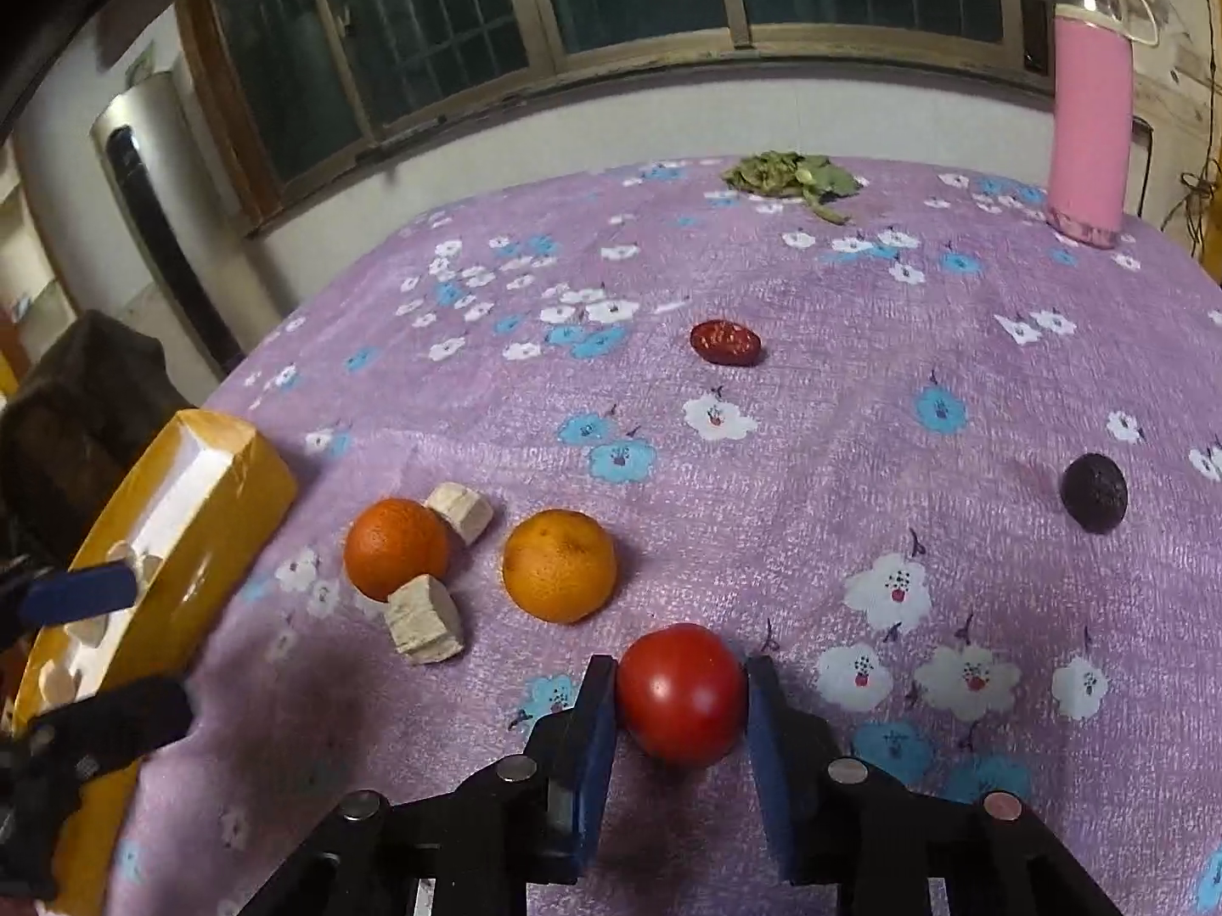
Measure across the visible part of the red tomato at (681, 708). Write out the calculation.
True size ≈ 3.2 cm
Edges: (681, 622), (681, 767)
Size in the image = 767 − 622 = 145 px
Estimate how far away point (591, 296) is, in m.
0.26
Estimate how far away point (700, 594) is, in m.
0.14
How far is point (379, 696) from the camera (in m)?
0.14
